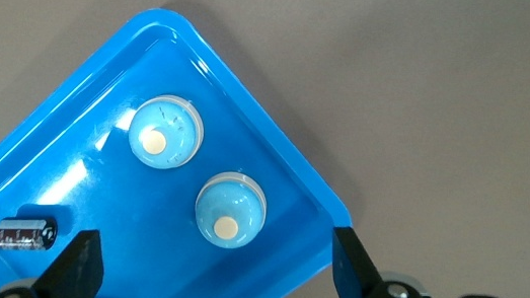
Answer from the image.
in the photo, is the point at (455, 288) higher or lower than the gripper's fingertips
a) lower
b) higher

a)

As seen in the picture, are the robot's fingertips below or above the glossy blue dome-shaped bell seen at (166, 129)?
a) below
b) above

a)

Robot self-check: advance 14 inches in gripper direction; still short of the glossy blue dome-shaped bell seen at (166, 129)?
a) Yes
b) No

b)

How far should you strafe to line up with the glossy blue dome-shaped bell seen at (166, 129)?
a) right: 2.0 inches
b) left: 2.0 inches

b)

